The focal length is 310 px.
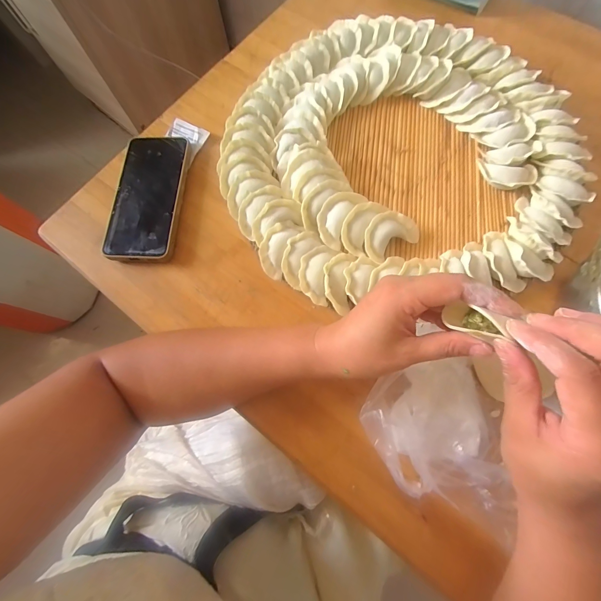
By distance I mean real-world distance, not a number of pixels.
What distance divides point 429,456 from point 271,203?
28.8cm

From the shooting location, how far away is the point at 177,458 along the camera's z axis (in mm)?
412

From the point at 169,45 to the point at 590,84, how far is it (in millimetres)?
961

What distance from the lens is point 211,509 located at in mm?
369

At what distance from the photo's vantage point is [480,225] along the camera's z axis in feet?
1.100

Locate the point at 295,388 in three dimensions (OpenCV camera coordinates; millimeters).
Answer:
(-5, 85, 298)

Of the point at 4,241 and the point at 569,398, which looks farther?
the point at 4,241

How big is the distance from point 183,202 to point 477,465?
15.77 inches

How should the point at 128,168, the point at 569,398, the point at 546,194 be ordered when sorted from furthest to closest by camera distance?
the point at 128,168 > the point at 546,194 > the point at 569,398

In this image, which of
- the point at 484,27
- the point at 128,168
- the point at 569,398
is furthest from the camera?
the point at 484,27

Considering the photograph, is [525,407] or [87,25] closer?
[525,407]

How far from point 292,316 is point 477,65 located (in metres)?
0.386

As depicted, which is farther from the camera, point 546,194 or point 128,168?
point 128,168

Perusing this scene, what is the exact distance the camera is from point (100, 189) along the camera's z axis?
37.5cm

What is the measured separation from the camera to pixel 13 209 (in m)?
0.780

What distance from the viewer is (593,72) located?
0.395 meters

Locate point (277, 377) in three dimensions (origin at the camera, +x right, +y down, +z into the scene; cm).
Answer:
(-1.9, 6.2, 24.9)

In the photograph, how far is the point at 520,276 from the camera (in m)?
0.315

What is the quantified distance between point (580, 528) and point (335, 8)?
0.641 meters

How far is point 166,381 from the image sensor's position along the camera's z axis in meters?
0.256

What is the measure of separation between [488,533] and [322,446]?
149 mm

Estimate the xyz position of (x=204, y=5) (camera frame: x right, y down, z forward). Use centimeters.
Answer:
(-26.5, -81.3, 85.0)

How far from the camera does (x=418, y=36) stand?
394 mm
